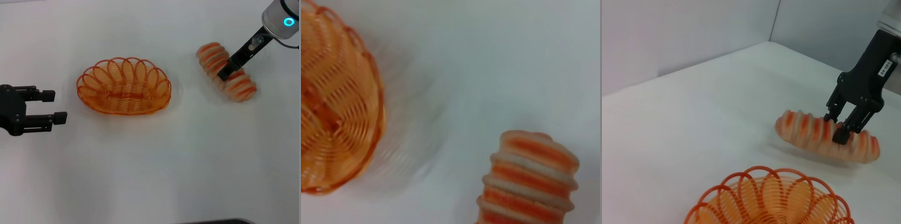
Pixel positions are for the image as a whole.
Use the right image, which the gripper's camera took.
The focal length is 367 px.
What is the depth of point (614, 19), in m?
0.45
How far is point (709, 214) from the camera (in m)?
0.32
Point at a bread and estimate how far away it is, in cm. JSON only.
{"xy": [803, 128], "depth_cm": 45.9}
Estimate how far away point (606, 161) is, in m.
0.39
